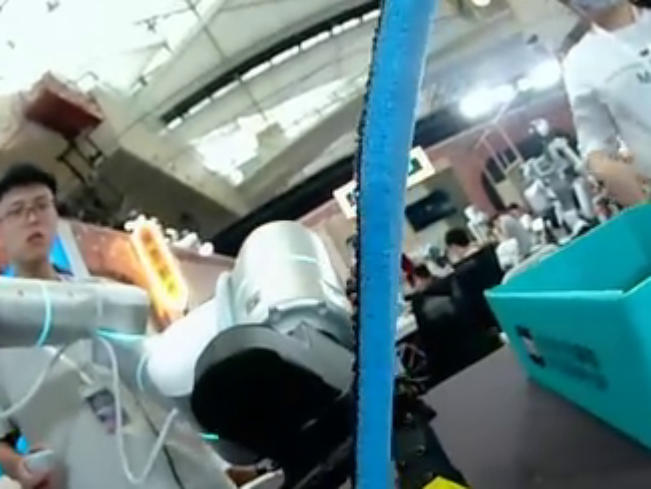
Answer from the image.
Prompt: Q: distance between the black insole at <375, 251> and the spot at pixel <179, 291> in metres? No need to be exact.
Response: Approx. 5.2 m.

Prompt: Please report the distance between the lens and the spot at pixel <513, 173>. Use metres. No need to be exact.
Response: Approx. 6.5 m.

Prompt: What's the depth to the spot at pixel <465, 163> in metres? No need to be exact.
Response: Approx. 7.0 m.

